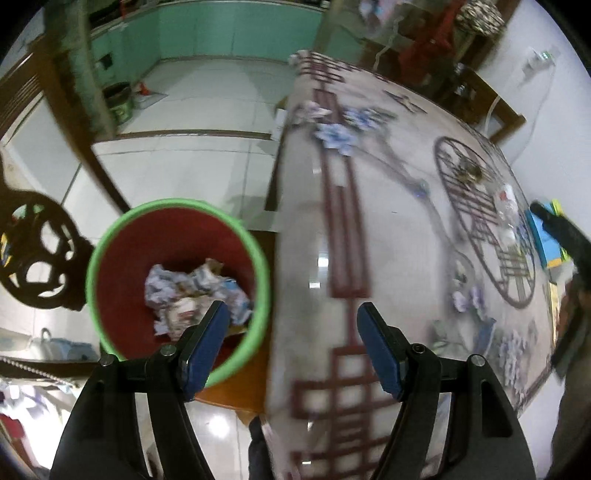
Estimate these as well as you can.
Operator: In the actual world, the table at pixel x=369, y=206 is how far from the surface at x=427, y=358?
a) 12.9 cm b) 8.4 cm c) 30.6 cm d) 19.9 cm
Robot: d
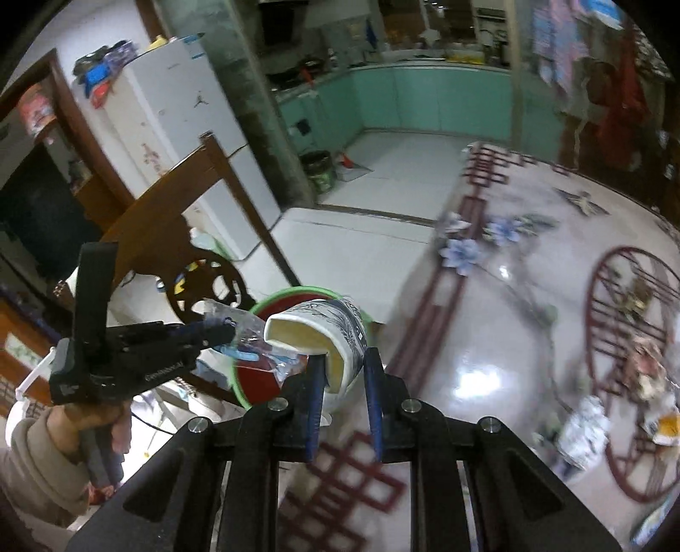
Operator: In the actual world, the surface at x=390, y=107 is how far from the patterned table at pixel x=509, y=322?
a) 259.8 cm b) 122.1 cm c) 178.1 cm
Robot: a
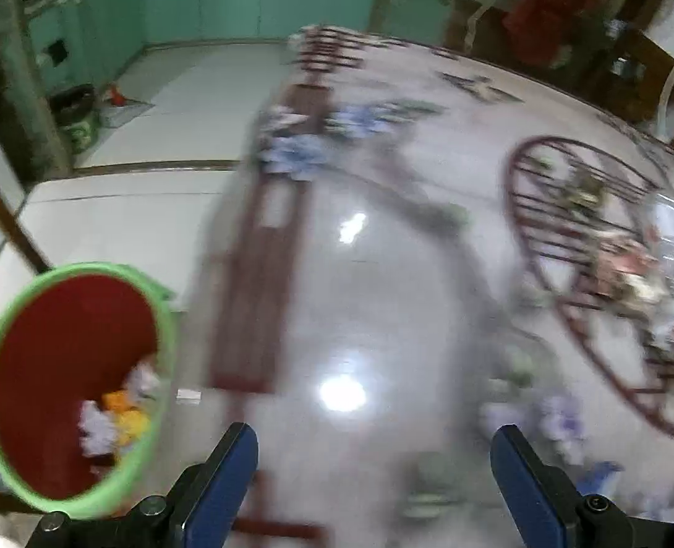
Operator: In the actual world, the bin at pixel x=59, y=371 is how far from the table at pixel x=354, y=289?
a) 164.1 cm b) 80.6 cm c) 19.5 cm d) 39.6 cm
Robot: d
